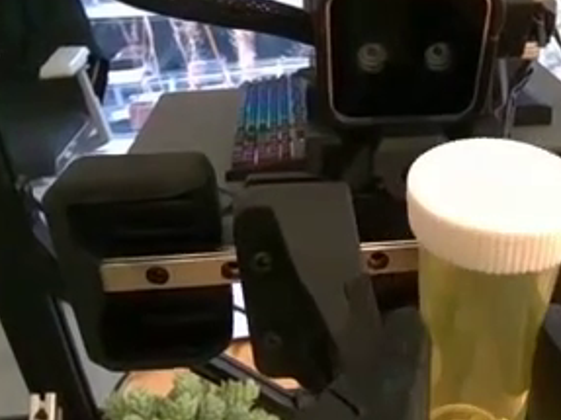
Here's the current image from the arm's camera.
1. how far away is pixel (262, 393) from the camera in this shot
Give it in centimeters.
55.1 cm
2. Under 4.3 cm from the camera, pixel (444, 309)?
No
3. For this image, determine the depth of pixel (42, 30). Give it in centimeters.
242.3 cm
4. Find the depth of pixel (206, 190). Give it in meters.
0.155 m
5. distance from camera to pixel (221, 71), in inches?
136.8 in
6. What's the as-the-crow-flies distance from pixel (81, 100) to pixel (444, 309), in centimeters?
246.8 cm
